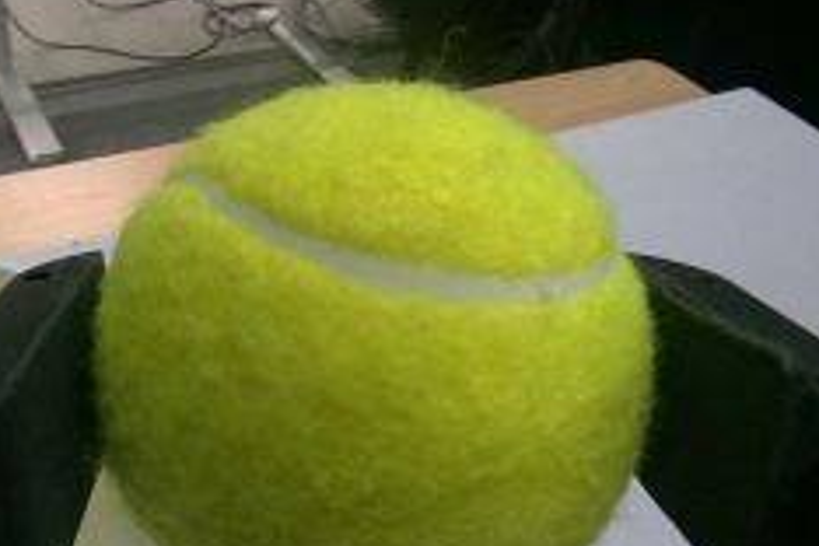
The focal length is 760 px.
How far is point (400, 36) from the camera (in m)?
2.20
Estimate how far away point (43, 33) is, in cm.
197.2
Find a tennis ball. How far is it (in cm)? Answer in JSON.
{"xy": [376, 327], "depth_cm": 7.5}
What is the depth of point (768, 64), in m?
1.35
